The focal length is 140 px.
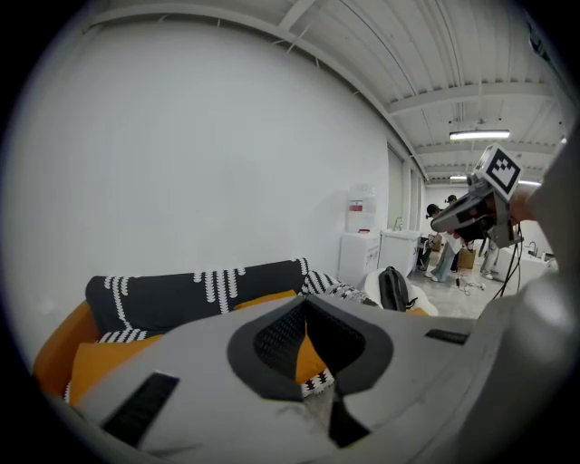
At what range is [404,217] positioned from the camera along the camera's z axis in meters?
2.742

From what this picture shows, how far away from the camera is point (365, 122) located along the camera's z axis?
4.474 ft

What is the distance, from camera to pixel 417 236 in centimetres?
158.1

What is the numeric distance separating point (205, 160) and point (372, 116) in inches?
86.16

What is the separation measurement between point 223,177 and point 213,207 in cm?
17.6

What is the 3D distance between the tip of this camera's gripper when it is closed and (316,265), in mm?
1065

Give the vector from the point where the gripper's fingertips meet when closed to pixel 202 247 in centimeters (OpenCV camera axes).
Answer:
(-52.9, 5.6, 55.4)

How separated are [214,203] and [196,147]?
1.090 ft

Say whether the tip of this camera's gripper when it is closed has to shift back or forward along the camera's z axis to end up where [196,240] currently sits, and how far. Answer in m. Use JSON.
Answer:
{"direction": "forward", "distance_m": 0.532}

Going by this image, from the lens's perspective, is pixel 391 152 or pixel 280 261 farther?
pixel 391 152

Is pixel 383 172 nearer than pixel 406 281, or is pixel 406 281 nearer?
pixel 406 281

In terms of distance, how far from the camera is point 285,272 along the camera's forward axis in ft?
2.988

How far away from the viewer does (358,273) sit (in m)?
1.061

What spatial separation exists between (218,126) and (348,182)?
45.39 inches

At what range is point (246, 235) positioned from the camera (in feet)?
2.600

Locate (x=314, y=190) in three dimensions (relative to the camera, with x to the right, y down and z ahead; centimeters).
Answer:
(14.2, -29.2, 103.3)

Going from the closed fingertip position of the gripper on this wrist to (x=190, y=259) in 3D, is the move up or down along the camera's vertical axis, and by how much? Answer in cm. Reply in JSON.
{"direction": "down", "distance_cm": 12.1}

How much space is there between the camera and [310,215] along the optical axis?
3.393 ft

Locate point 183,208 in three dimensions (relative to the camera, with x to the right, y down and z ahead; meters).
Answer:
(-0.591, -0.101, 0.589)

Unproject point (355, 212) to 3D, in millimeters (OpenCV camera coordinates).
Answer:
(508, -135, 1116)

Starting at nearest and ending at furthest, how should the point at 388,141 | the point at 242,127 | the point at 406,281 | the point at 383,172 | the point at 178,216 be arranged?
the point at 178,216 < the point at 242,127 < the point at 406,281 < the point at 383,172 < the point at 388,141

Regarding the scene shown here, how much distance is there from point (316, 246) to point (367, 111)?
6.322ft

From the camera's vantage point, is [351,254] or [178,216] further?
[351,254]

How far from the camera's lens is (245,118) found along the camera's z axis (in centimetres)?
68.3

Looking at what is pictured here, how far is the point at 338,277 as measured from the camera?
4.064 ft

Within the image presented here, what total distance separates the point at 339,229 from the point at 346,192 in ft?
1.200

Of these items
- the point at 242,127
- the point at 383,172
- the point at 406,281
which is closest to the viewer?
the point at 242,127
